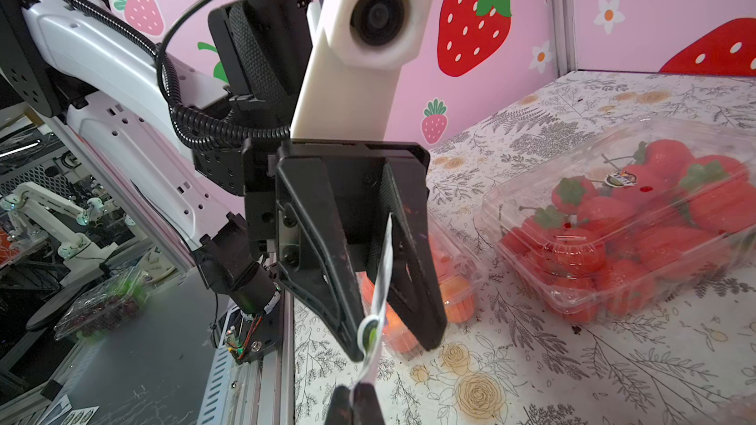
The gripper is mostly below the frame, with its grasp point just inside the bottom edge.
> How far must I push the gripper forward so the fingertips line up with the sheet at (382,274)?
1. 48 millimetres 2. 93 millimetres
1. 48 millimetres
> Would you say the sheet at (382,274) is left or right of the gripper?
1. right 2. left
1. right
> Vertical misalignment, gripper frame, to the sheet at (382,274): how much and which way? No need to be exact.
Up by 13 millimetres.
